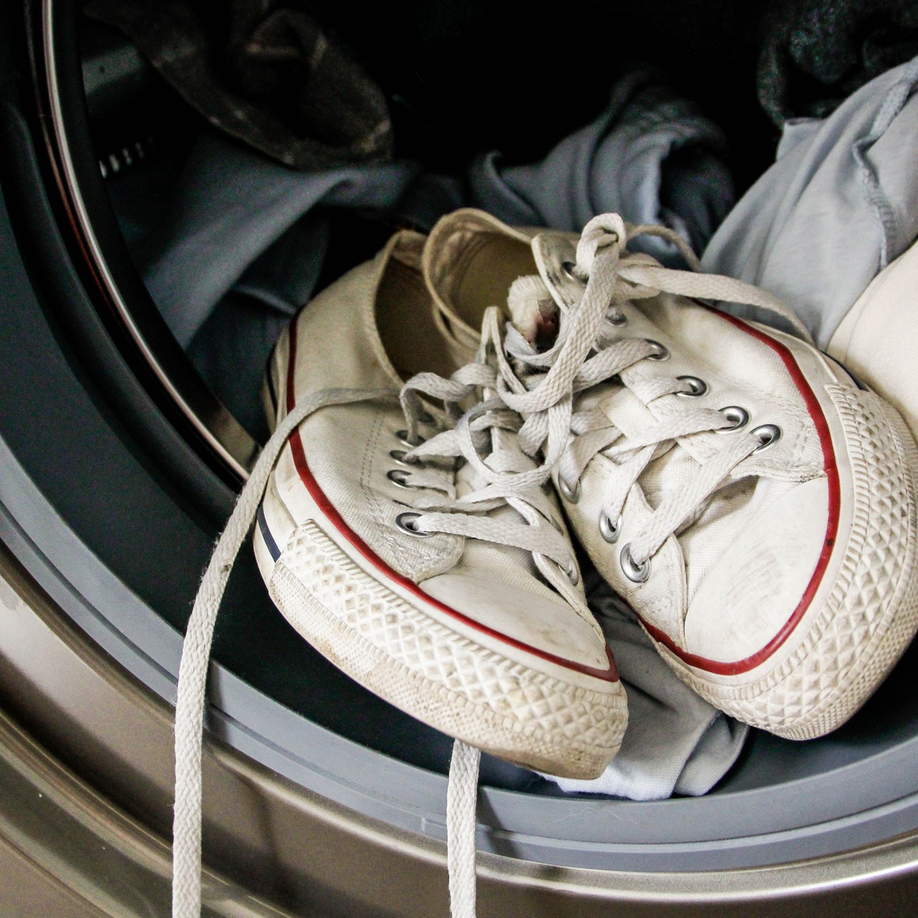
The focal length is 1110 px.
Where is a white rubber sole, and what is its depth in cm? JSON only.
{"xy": [437, 660], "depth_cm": 33.7}
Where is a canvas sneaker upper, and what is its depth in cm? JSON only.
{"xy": [428, 530], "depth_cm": 38.5}
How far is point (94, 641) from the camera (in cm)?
38.0
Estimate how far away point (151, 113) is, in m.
0.538
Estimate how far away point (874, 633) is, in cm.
33.8
